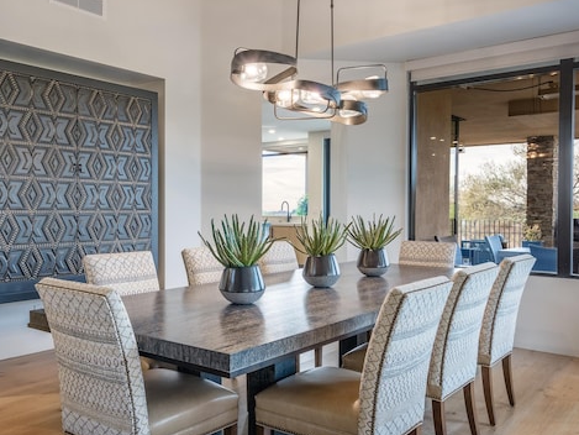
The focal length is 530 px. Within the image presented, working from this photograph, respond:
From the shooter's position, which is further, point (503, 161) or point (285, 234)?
point (285, 234)

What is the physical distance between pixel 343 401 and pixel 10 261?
2.75m

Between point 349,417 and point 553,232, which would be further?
point 553,232

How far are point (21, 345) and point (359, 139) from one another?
3.70 m

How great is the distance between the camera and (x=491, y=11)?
4.23 meters

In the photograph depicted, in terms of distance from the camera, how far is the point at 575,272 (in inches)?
191

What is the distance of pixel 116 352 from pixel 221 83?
409 centimetres

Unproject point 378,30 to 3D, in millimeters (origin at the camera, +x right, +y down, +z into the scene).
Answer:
(784, -1660, 4771)

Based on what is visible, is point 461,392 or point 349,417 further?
point 461,392

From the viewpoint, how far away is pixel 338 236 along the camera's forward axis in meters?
3.15

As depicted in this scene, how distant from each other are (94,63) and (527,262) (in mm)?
3612

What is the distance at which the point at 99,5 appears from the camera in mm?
4379

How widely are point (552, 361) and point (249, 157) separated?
132 inches

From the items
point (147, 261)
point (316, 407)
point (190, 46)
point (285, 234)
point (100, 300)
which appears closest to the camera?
point (100, 300)

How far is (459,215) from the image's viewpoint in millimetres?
5615

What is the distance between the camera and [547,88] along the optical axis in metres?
4.99

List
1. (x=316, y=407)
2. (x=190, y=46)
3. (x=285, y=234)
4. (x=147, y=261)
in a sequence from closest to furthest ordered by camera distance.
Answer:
(x=316, y=407)
(x=147, y=261)
(x=190, y=46)
(x=285, y=234)

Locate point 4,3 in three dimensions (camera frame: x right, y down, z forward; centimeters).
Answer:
(-208, -156, 375)

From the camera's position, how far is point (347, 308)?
2478 mm

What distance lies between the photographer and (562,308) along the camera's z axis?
190 inches

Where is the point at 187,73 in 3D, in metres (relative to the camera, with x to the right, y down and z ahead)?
(-1.02, -1.42, 5.21)

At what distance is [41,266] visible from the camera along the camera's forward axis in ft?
12.7

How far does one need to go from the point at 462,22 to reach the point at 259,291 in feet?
10.1
